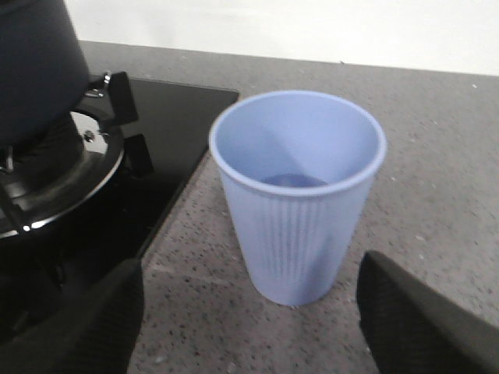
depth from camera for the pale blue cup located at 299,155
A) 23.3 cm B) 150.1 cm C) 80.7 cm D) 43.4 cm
A
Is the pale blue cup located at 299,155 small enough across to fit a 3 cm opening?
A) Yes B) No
B
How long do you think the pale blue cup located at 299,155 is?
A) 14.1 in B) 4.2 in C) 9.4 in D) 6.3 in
B
